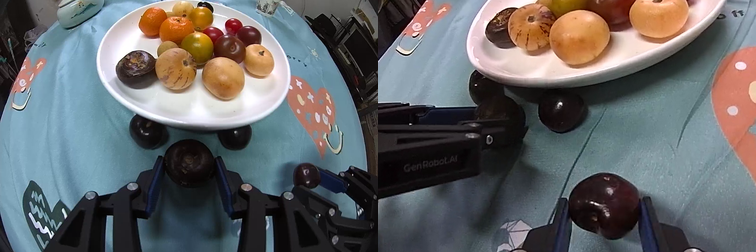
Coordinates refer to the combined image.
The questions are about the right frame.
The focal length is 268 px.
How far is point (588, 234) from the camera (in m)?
0.147
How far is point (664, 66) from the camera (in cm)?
18.7
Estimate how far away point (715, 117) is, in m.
0.158
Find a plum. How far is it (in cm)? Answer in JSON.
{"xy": [605, 204], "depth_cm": 11.2}
